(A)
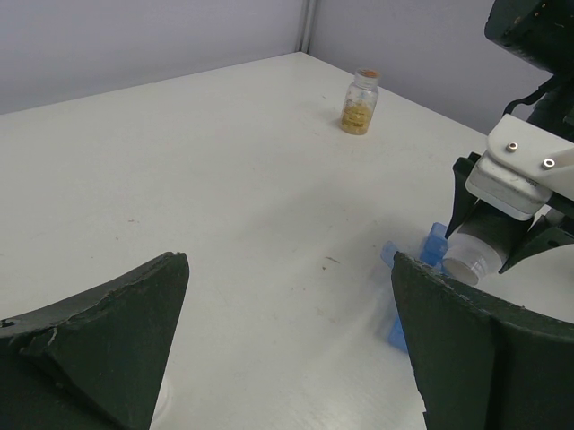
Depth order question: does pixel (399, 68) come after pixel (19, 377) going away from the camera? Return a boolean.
True
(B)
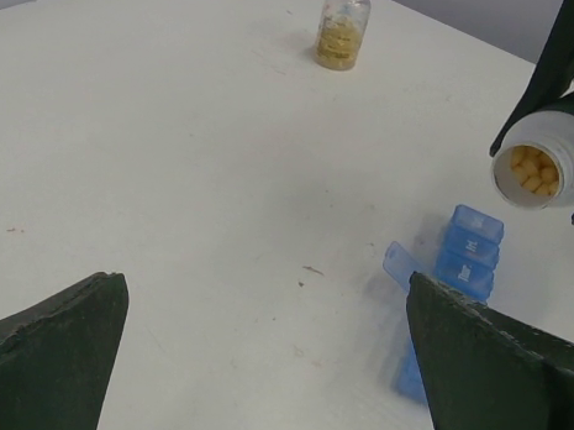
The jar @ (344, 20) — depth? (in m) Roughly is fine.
0.52 metres.
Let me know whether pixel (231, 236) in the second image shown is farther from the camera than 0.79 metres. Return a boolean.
False
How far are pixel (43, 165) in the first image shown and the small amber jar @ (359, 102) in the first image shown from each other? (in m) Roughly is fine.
That's roughly 0.45 metres.
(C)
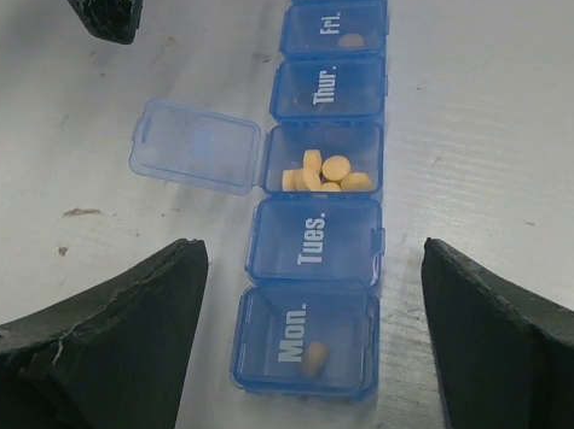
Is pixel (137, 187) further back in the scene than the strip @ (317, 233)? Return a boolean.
True
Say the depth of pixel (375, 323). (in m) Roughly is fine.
0.13 metres from the camera.
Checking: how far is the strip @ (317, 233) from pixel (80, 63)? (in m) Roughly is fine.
That's roughly 0.16 metres.
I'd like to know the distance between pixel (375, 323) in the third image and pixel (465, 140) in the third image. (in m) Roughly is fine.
Looks like 0.08 metres.
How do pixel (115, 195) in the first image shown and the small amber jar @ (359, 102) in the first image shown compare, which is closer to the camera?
That would be pixel (115, 195) in the first image shown.
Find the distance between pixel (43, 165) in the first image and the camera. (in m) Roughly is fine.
Depth: 0.42 metres.
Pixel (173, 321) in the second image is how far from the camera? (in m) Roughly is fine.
About 0.31 metres from the camera.
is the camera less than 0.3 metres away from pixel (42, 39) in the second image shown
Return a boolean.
False
